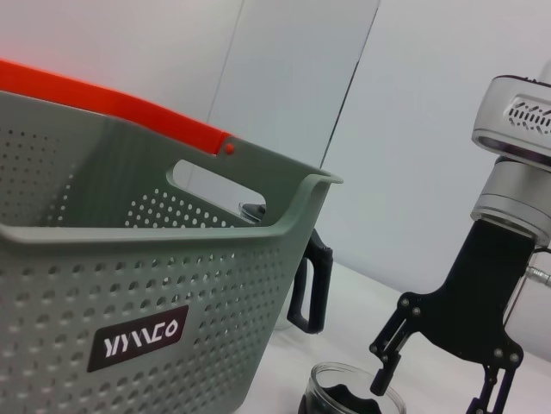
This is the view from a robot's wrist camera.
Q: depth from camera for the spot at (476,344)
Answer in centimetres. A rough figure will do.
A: 37 centimetres
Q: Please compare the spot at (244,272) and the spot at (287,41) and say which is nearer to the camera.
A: the spot at (244,272)
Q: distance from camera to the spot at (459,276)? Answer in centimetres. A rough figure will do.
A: 38 centimetres
